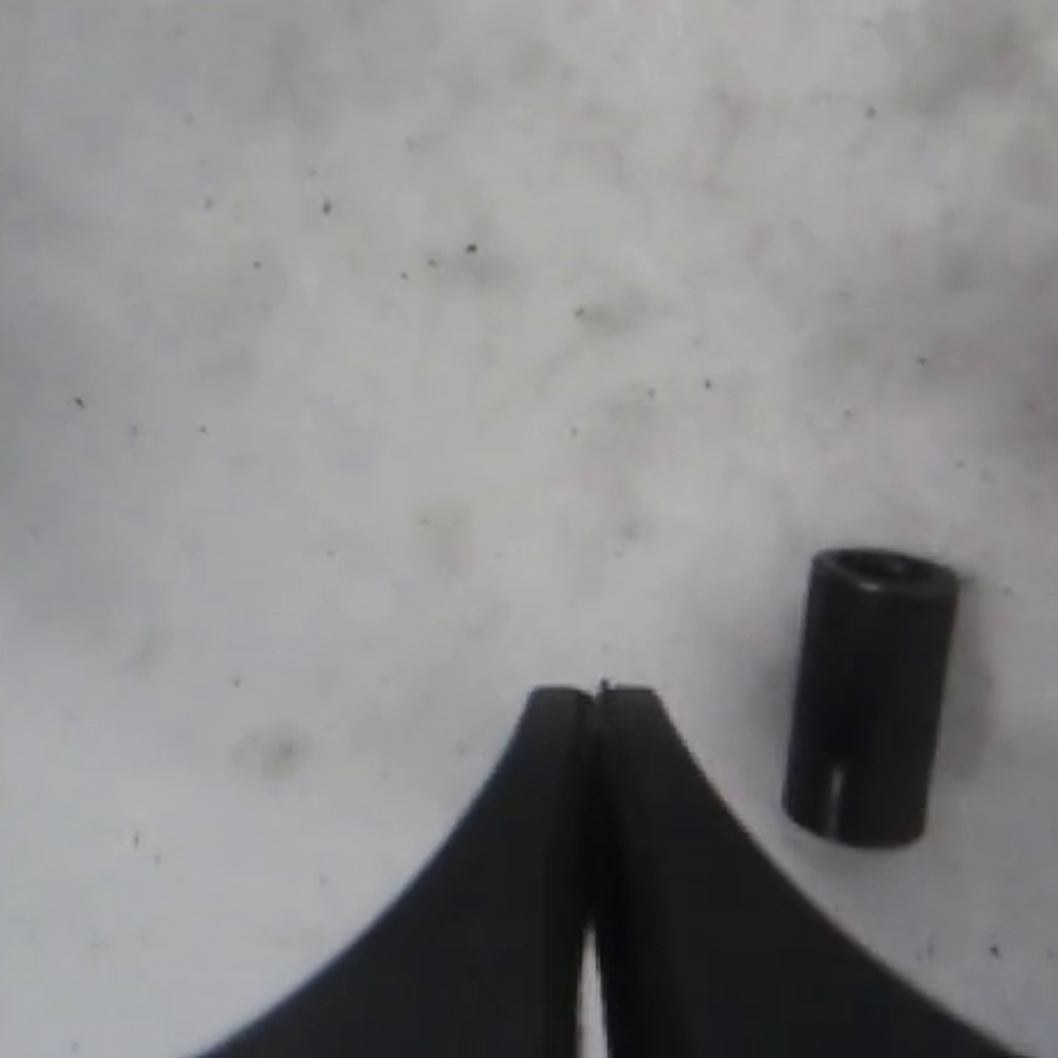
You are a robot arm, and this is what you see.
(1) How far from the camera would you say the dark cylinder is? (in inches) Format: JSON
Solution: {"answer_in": 5.3}
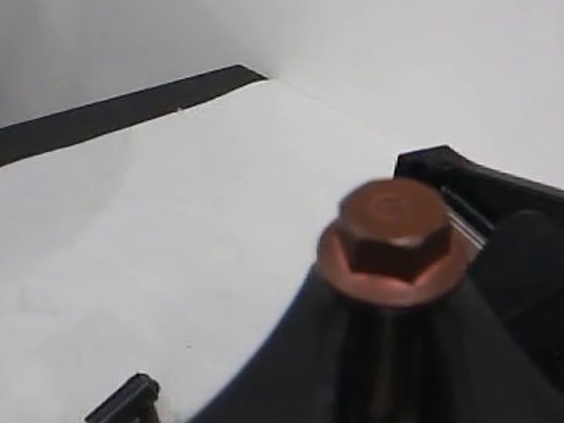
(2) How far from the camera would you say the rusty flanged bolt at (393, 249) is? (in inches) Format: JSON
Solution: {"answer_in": 3.8}
